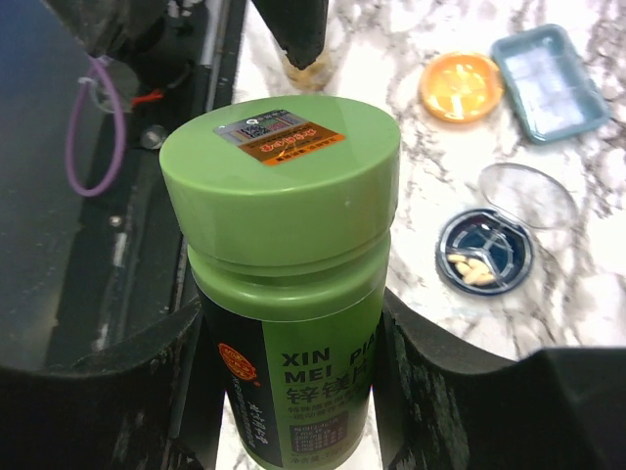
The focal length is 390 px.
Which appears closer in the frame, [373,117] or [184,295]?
[373,117]

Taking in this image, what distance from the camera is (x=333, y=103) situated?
0.092 m

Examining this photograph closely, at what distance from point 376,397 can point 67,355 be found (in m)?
0.369

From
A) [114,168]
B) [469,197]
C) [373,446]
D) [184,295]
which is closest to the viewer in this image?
[373,446]

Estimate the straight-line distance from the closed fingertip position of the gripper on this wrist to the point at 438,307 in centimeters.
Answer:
21.2

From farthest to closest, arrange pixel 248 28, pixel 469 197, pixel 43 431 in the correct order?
pixel 248 28
pixel 469 197
pixel 43 431

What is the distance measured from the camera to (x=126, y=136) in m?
0.434

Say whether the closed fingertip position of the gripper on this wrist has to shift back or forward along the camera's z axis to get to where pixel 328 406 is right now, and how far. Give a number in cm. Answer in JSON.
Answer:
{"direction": "back", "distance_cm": 4.8}

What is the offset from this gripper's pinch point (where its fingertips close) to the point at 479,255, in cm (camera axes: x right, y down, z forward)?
(14.4, -0.5, 17.3)

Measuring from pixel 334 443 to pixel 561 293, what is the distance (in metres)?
0.278

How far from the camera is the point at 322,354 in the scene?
0.087 metres

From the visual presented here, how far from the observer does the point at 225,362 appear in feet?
0.321

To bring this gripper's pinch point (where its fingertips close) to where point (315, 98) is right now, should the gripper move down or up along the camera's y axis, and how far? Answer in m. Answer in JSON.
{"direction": "up", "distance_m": 0.054}

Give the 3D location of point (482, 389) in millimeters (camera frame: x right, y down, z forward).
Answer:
(20, 18, 45)

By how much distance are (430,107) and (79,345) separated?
414 millimetres

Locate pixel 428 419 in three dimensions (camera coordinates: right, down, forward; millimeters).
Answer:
(20, 32, 66)

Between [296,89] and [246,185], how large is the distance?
386 millimetres

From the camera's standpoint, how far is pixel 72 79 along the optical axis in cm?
47.9

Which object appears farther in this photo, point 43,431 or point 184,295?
point 184,295

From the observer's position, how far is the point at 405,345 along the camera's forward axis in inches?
3.37

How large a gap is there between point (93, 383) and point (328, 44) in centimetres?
44.2

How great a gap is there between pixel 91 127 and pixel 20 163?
9.9cm

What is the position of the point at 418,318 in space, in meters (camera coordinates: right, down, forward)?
(0.027, 0.022, 0.102)

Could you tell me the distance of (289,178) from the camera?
0.205ft

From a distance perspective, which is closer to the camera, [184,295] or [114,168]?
[184,295]

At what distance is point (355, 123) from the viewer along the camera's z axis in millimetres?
81

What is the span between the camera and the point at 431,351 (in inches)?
3.10
